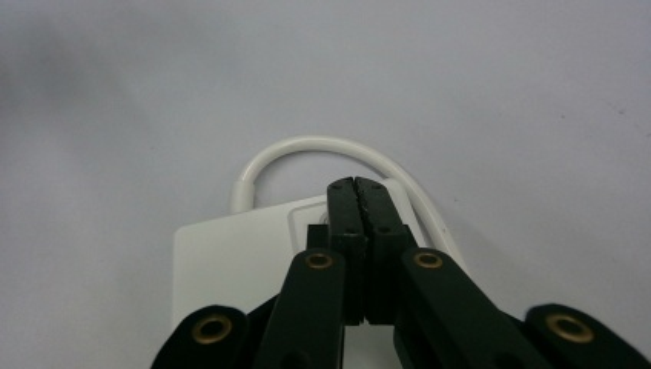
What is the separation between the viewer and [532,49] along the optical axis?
0.174 m

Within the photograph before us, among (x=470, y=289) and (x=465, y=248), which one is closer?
(x=470, y=289)

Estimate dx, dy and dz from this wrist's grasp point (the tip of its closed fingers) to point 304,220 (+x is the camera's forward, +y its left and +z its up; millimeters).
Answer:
(1, 16, -4)

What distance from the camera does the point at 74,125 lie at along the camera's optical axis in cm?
17.9

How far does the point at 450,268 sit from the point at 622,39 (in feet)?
0.619

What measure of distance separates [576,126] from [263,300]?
0.504ft

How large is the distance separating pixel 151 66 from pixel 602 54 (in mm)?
245

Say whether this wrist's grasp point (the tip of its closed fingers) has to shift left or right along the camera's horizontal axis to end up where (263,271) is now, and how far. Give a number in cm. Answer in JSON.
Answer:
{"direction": "left", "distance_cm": 2.9}

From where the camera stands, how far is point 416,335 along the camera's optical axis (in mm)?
66

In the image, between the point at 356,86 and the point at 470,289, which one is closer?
the point at 470,289

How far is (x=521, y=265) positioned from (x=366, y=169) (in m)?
0.070

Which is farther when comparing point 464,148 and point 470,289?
point 464,148

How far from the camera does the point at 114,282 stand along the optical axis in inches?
5.32

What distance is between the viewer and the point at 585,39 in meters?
0.174

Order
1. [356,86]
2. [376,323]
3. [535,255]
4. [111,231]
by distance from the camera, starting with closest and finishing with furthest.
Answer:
[376,323] → [535,255] → [111,231] → [356,86]

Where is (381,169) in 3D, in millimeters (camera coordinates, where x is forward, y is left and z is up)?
(143, -25, 7)

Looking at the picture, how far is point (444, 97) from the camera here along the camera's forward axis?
0.539ft

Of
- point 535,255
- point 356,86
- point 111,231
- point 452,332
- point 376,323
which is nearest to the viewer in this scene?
point 452,332

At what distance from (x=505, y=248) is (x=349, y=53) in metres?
0.127

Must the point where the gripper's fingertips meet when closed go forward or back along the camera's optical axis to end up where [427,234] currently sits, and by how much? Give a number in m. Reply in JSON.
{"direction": "forward", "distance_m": 0.019}

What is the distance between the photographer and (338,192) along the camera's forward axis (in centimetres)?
9.7

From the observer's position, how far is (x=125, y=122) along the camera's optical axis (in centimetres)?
17.7

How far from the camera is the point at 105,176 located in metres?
0.161

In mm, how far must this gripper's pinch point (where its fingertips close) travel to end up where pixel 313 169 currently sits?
43

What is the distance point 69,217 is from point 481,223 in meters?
0.181

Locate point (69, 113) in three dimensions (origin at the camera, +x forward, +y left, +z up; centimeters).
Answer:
(18.4, 14.2, 4.0)

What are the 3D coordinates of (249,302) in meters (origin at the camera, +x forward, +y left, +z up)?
(0.102, 0.023, -0.036)
